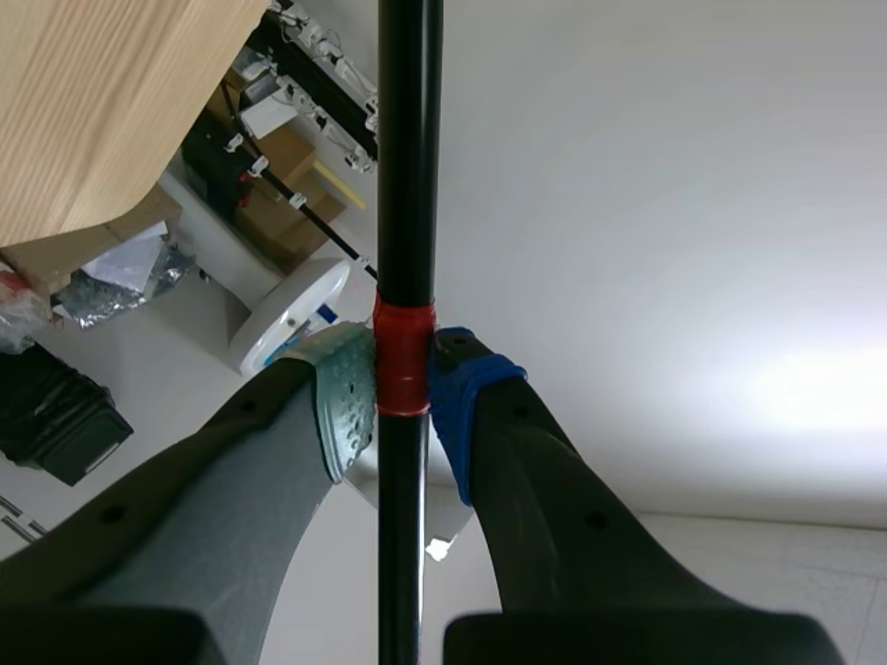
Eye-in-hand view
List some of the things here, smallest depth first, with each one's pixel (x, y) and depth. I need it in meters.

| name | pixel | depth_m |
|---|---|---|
| cardboard box | [46, 265] | 1.446 |
| clear plastic bag | [24, 312] | 1.526 |
| black plastic bin | [54, 419] | 1.718 |
| clear plastic bag | [88, 301] | 1.735 |
| black pole | [204, 143] | 1.871 |
| cardboard box | [277, 230] | 2.175 |

